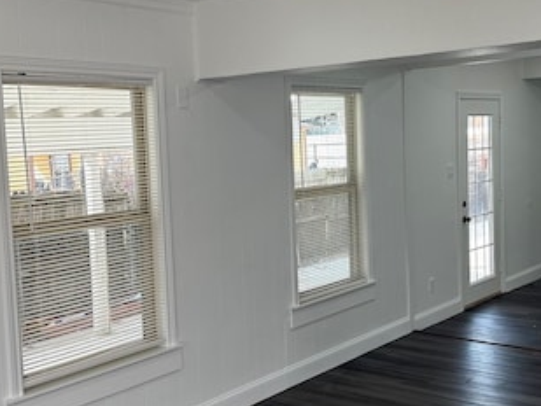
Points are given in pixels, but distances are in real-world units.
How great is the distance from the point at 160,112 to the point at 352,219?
201 centimetres

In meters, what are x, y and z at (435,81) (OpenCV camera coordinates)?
(1.42, -1.05, 6.45)

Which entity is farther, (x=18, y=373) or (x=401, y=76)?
(x=401, y=76)

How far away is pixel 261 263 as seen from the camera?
4.90m

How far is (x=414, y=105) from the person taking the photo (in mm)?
6200

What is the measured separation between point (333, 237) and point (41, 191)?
2.42 meters

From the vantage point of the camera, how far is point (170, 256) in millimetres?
4296

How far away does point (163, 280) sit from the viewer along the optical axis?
4.29 m

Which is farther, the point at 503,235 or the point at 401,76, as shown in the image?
the point at 503,235

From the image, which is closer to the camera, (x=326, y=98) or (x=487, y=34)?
(x=487, y=34)

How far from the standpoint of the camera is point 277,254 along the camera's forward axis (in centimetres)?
502

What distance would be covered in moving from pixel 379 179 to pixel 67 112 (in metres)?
2.72

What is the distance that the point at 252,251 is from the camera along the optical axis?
4842 millimetres

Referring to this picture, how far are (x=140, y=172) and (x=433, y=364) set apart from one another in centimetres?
258

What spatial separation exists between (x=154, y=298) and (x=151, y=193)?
0.60 meters

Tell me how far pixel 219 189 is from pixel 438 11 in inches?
70.0

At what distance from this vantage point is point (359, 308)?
568 centimetres

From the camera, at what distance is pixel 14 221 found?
11.9 ft

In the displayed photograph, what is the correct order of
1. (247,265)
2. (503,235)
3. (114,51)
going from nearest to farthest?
(114,51) < (247,265) < (503,235)

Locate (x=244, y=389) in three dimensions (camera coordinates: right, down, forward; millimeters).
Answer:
(-161, 1171, 4777)

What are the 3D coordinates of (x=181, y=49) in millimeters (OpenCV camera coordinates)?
(-508, -880, 4384)

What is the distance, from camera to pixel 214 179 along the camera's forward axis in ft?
15.0

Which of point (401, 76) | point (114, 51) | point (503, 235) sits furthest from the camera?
point (503, 235)
